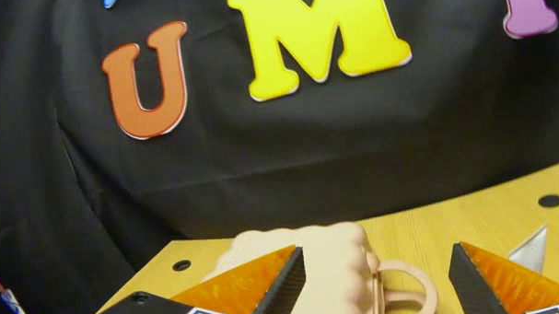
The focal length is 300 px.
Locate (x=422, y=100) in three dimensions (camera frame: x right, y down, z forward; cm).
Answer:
(27.0, -12.2, 49.9)

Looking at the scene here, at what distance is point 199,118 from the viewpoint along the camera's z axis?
64.8 cm

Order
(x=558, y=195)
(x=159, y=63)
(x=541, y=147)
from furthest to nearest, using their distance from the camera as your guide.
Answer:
(x=159, y=63)
(x=541, y=147)
(x=558, y=195)

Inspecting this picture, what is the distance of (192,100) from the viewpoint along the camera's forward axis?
0.64 m

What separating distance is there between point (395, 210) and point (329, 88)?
327 mm

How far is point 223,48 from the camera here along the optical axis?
593mm

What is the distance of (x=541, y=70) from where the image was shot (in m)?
0.40

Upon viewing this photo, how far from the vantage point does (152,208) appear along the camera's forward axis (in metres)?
0.77

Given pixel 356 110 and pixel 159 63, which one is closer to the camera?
pixel 356 110

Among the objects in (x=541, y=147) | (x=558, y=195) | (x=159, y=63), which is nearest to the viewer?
(x=558, y=195)

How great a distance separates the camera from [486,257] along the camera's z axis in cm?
9.9

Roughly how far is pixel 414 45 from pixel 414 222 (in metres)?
0.41

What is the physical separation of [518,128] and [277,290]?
2.056 ft

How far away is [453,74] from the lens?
464 mm

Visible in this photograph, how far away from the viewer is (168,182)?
0.72 m

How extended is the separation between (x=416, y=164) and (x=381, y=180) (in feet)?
0.27

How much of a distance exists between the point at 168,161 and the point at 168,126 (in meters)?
0.10

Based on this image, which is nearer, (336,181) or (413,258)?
(413,258)

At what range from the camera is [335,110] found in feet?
1.81

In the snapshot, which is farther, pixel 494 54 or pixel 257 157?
pixel 257 157

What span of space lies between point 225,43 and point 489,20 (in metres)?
0.56

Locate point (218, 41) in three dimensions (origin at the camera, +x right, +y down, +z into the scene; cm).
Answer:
(-15.1, -27.3, 59.3)

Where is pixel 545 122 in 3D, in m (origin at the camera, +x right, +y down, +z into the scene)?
(0.568, -0.074, 0.434)
